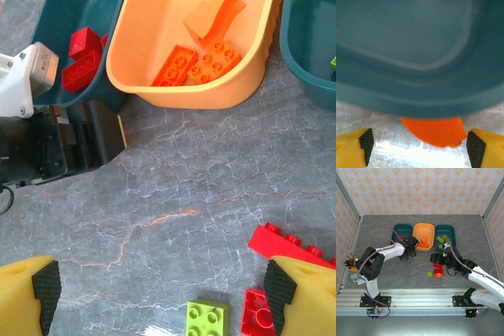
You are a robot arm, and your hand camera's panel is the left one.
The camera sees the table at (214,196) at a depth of 26 cm.
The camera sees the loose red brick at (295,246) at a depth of 19 cm.
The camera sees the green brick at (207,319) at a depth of 22 cm.
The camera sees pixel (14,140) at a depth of 20 cm.
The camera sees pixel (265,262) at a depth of 23 cm.
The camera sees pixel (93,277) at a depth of 31 cm.
